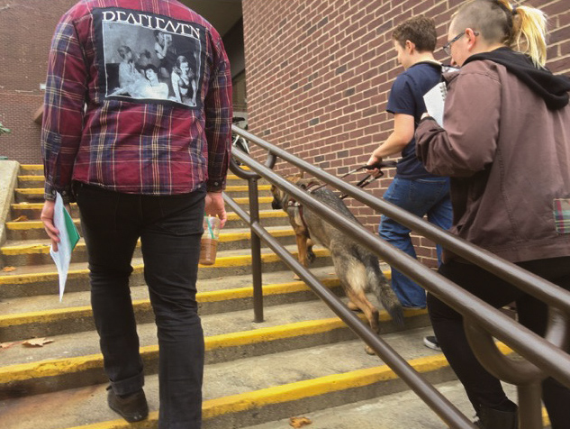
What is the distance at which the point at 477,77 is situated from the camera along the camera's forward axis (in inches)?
54.8

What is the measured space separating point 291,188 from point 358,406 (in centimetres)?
117

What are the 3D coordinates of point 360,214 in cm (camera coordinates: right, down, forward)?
(75, 0, 449)

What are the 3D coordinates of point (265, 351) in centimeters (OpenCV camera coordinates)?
(-12, 82, 270)

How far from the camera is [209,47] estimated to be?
1720 millimetres

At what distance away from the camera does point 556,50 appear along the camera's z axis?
2686 mm

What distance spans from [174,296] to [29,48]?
2151cm

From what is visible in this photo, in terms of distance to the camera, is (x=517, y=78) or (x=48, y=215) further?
(x=48, y=215)

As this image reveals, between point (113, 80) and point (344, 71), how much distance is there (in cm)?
363

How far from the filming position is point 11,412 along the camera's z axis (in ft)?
6.66

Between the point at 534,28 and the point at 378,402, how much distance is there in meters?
1.86

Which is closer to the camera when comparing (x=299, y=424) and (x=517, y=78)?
(x=517, y=78)

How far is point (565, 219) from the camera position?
1349mm

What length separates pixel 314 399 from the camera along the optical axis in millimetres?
2262

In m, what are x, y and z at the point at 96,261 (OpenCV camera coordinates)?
(-0.73, 0.18, 1.75)

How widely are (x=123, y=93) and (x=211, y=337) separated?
1543 millimetres

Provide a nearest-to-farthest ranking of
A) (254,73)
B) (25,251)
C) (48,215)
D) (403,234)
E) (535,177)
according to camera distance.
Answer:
(535,177)
(48,215)
(403,234)
(25,251)
(254,73)

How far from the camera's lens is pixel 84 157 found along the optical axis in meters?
1.55

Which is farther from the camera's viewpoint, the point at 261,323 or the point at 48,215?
the point at 261,323

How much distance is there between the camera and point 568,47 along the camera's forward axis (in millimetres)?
2607

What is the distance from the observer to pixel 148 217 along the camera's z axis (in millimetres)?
1598

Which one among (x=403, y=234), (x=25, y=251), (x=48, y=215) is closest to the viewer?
(x=48, y=215)

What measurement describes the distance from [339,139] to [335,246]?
1914mm
